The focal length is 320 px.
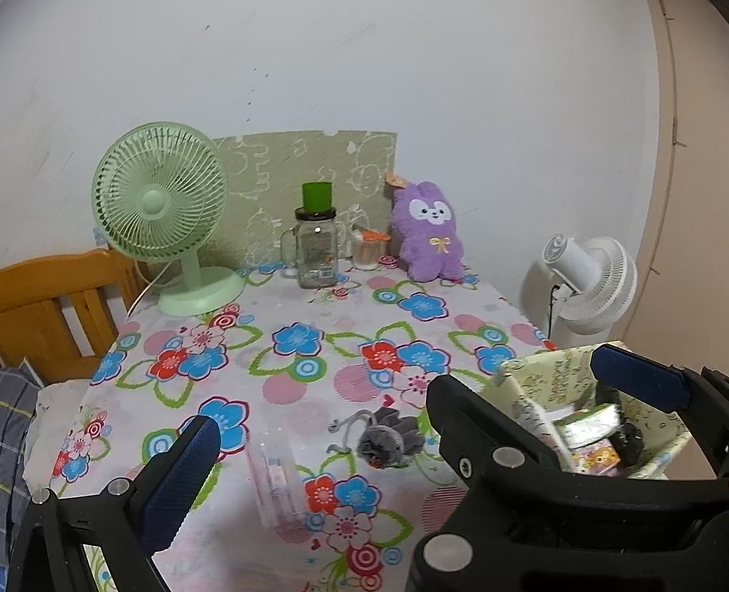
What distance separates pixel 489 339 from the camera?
1.511 feet

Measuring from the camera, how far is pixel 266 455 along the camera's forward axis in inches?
10.71

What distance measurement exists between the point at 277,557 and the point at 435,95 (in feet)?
2.611

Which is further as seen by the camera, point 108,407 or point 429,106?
point 429,106

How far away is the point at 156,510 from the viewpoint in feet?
0.188

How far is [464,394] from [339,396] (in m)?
0.284

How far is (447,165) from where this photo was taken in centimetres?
68.2

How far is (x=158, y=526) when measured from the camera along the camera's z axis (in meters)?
0.056

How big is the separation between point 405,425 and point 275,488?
13.3 cm

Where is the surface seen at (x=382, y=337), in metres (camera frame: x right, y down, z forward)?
(0.025, 0.059, 0.457)

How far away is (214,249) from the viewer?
638mm

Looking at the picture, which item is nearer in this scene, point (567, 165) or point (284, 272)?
point (284, 272)

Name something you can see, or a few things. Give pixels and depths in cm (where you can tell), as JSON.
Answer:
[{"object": "purple plush bunny", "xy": [428, 233], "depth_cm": 61.1}, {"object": "flowered tablecloth", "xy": [296, 379], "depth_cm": 37.3}, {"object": "white fan", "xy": [584, 286], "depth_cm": 70.6}, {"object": "clear flat packet", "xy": [275, 479]}, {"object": "wooden bed headboard", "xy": [34, 311]}, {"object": "small cup", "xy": [367, 251], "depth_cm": 64.5}]

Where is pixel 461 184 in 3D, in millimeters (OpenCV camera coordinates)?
(229, -267, 710)

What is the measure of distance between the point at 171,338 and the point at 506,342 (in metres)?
0.515

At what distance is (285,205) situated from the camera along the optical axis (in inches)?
25.15

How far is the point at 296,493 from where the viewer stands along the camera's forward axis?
0.228 m

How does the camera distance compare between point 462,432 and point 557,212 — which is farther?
point 557,212
